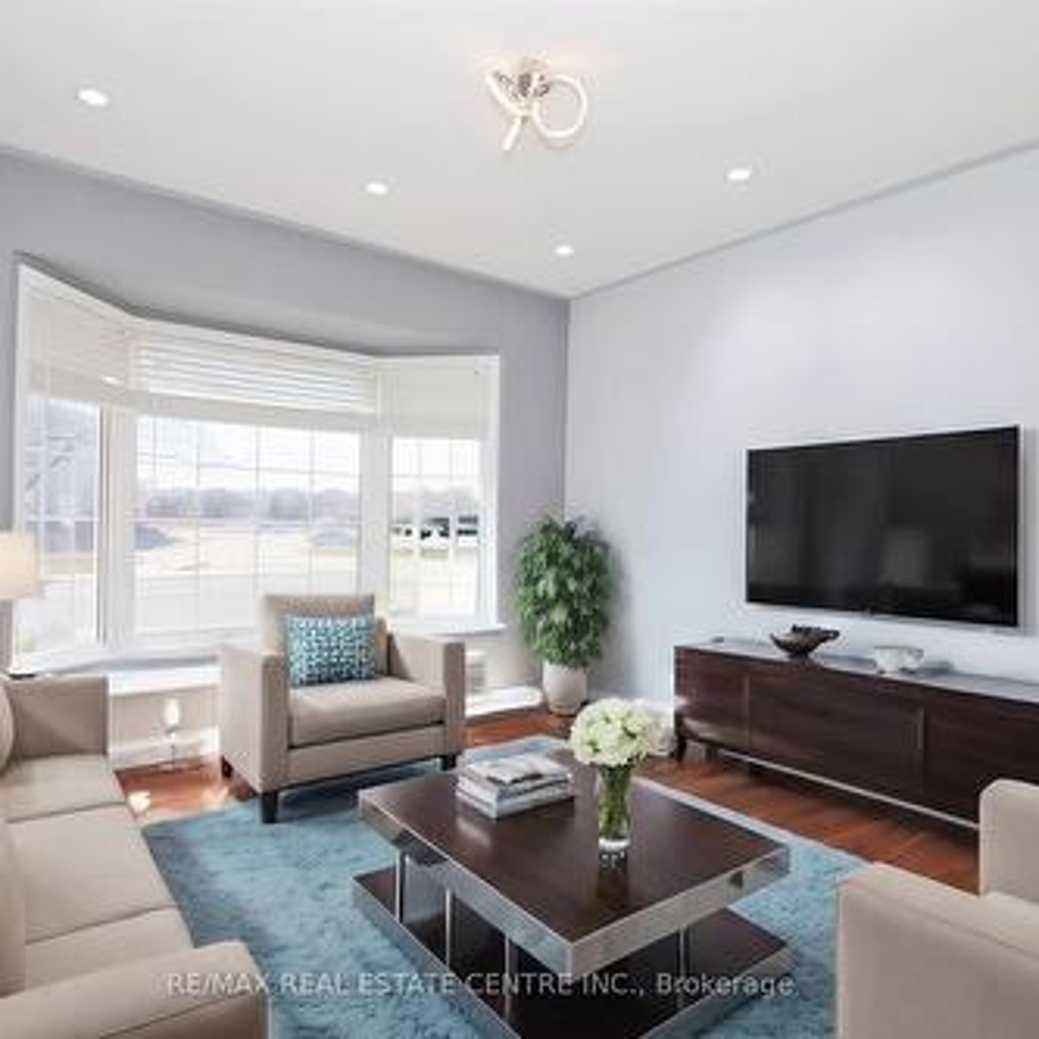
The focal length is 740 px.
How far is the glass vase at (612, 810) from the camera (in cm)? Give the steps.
Edges: (614, 766), (614, 855)
Actual size ~ 22.9 cm
Size in the image = 855 - 766 = 89 px
Depth = focal length * actual size / size in the image = 740 * 22.9 / 89 = 190.4 cm
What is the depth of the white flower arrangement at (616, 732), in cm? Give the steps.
Edges: (570, 731), (664, 731)
Actual size ~ 23.9 cm
Size in the image = 664 - 570 = 94 px
Depth = focal length * actual size / size in the image = 740 * 23.9 / 94 = 188.1 cm
